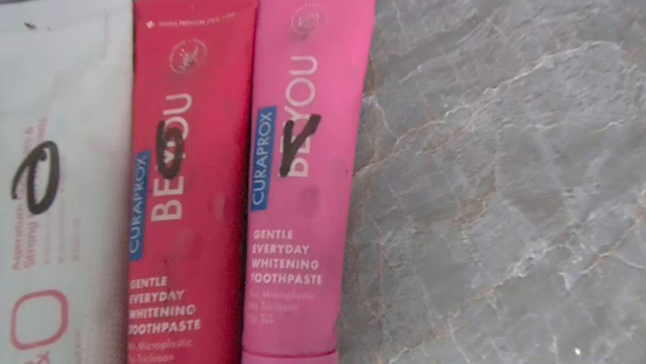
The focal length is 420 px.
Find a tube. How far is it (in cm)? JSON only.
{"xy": [316, 6], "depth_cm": 15.2}
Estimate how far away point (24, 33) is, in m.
0.15
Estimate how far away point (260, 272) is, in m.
0.12
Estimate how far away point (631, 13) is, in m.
0.17
